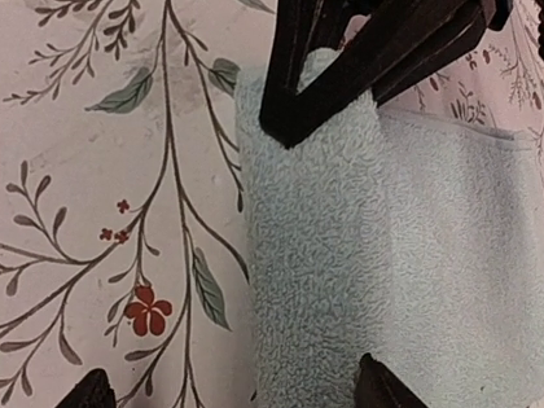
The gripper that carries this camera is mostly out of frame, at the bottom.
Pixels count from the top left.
What lateral and vertical jog brings the TCP onto the line toward the blue towel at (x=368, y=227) (cm)? Count right and down as positive.
Answer:
[3.8, -1.9]
What's the camera's distance to the blue towel (cm)?
Answer:
12.1
